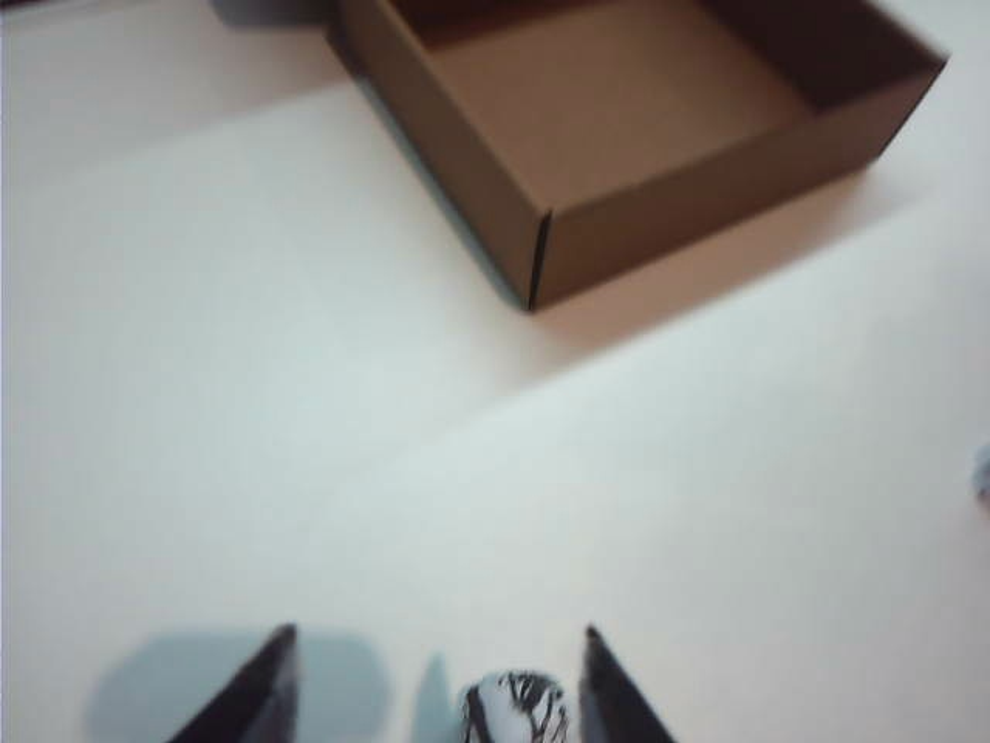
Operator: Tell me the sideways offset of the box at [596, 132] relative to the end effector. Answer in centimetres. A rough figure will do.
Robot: Right: 5 cm
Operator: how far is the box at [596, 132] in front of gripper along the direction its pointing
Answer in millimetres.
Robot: 305 mm
